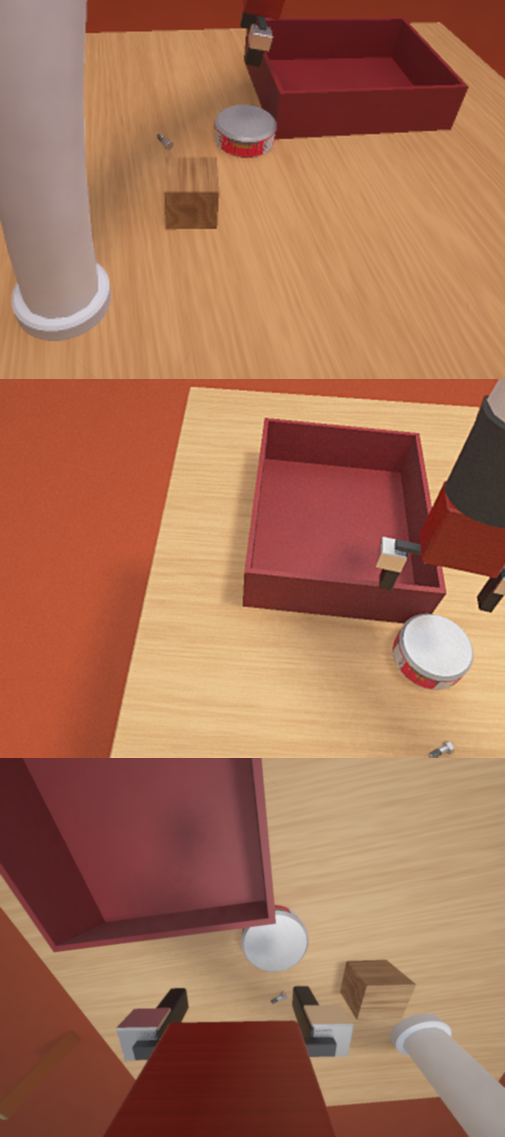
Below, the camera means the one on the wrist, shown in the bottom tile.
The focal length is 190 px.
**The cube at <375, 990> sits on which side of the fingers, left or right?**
right

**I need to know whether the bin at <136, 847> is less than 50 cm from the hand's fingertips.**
yes

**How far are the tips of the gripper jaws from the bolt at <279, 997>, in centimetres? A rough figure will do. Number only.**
17

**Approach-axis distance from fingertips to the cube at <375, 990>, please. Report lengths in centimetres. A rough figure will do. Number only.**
7

